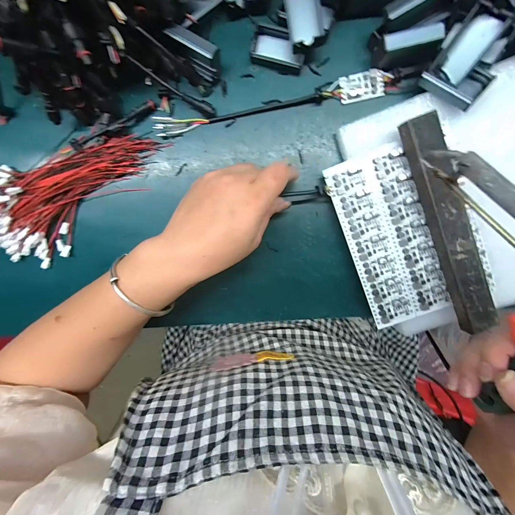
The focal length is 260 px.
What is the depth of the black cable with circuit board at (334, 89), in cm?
26.4
